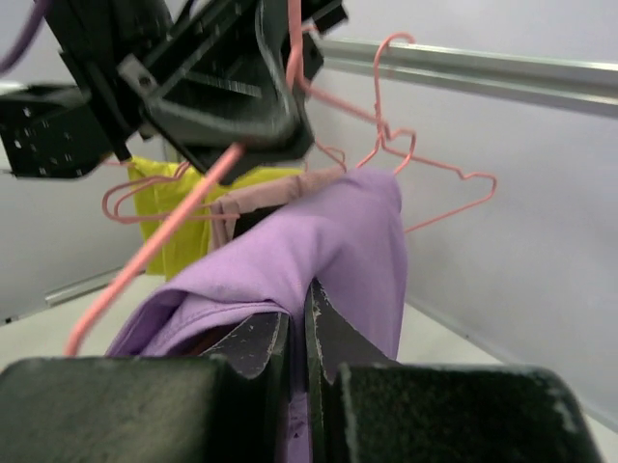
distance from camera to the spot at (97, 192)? It's about 76.4 cm away.
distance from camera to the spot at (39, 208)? It's about 71.1 cm away.
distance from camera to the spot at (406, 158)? It's about 70.7 cm away.
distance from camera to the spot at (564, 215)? It's about 55.5 cm away.
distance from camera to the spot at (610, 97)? It's about 24.2 cm away.
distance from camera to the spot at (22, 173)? It's about 26.5 cm away.
